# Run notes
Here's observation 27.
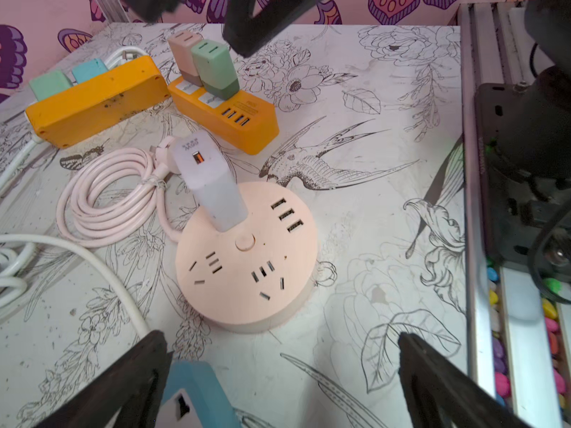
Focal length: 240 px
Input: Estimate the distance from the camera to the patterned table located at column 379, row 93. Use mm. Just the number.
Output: 291
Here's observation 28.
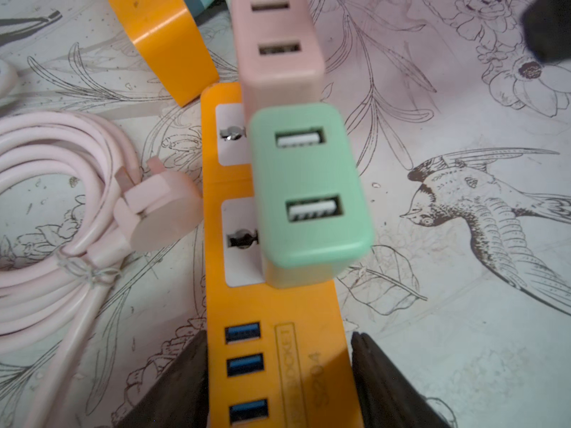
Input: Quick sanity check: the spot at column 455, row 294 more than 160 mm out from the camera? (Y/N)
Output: N
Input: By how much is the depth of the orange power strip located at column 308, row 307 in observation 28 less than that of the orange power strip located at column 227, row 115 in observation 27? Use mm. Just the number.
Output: 175
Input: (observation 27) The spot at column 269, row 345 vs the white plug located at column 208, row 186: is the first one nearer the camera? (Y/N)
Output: N
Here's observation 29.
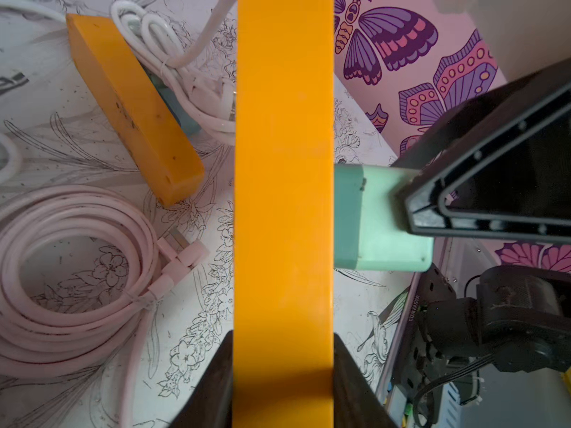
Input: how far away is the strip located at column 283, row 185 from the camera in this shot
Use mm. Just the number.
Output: 69
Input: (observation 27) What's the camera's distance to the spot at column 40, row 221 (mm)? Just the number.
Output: 250
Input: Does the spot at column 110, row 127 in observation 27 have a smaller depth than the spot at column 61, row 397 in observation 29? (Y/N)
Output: N
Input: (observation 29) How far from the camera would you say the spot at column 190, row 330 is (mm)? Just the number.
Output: 193
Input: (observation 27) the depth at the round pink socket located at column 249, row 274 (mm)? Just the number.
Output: 165
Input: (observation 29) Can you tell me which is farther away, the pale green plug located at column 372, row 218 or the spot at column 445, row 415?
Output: spot at column 445, row 415
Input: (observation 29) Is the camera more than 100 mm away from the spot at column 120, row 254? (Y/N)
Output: Y
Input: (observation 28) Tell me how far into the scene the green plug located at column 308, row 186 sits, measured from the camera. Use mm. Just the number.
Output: 55
